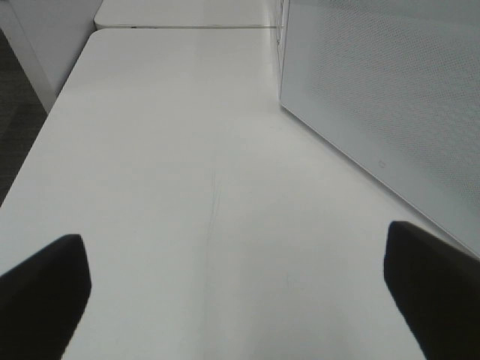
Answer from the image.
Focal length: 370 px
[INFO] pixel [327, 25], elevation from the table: 155mm
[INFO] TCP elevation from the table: 251mm
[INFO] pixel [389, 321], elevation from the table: 0mm
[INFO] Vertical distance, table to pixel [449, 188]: 64mm
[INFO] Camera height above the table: 363mm
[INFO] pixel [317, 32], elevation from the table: 141mm
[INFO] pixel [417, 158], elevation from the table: 72mm
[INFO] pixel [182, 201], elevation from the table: 0mm
